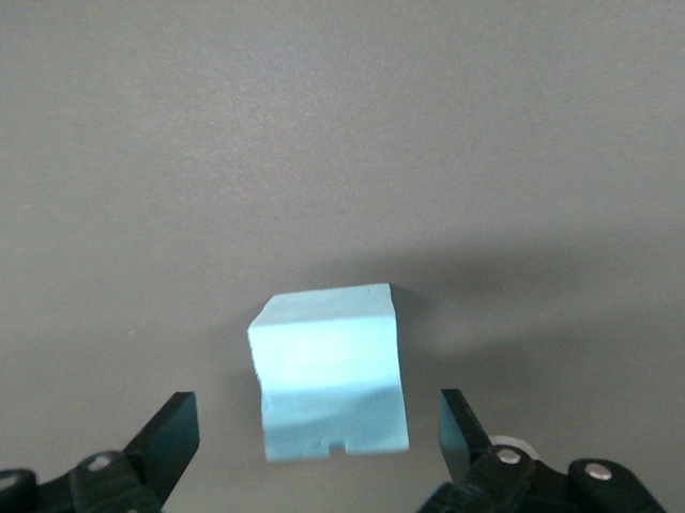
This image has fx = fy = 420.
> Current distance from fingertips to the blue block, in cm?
3.1 cm
